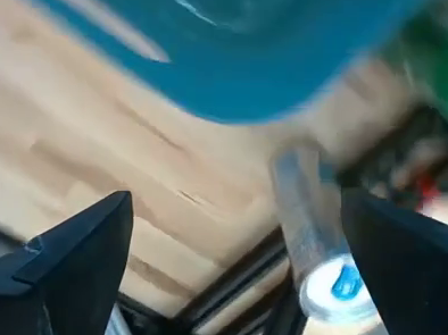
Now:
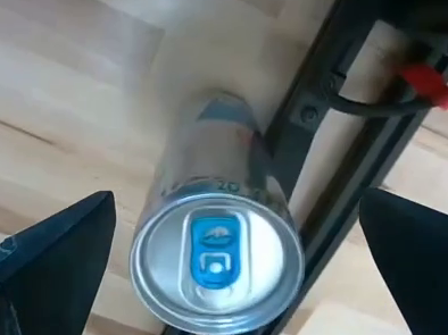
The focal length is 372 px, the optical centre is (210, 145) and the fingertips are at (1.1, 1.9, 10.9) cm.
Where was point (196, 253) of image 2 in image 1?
[341, 285]
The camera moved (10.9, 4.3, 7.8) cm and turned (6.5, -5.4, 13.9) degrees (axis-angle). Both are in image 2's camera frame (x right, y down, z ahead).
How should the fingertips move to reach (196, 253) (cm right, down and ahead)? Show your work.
Same point in image 1: (341, 285)
Lens distortion: small
Corrected for the turn = (341, 285) rotated by (-6.5, 5.4, -13.9) degrees = (428, 298)
Disparity in x = 428 - 196 = 232 px
Pixels from centre = 428 - 210 = 218 px
Depth = (focal length × move right - pixels from centre × move ahead) / disparity = (372 × 10.9 - 218 × 7.8) / 232 = (4054.8 - 1700.4) / 232 = 2354.4 / 232 = 10.1 cm
Right of the camera = (x - centre x) × depth / focal length = (196 - 210) × 10.1 / 372 = -0.4 cm
Down from the camera = (y - centre y) × depth / focal length = (253 - 145) × 10.1 / 372 = 2.9 cm
Offset = (right, down, depth) - fingertips = (-0.4, 2.9, 10.1) - (1.1, 1.9, 10.9) = (-1.5, 1.0, -0.8) cm
Would closing now pinch that exact spot? yes
